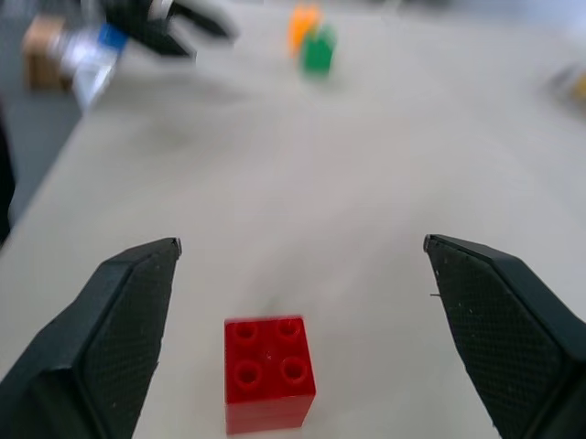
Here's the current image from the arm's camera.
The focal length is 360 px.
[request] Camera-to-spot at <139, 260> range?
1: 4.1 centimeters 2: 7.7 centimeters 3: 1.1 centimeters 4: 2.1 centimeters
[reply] 2
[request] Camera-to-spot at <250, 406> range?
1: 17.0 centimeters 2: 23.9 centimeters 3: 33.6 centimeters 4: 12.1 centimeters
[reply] 4
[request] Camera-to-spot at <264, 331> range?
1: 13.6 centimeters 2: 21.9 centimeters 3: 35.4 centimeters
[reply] 1
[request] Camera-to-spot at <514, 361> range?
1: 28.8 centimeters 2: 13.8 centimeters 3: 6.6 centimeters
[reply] 3
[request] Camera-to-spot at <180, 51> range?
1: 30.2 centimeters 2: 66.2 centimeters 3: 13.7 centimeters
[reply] 1
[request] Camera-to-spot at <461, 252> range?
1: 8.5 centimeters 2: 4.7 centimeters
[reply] 1
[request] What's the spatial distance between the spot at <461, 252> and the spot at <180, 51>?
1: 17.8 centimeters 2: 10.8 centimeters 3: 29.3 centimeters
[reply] 3
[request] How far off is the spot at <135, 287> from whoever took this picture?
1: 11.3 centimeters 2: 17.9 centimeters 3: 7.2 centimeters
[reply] 3
